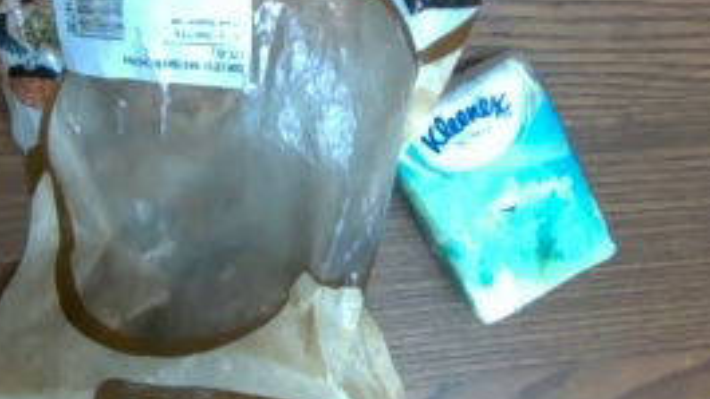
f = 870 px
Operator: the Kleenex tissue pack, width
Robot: About 5.3 centimetres across.
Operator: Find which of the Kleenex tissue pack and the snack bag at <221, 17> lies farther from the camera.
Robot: The Kleenex tissue pack sits farther back.
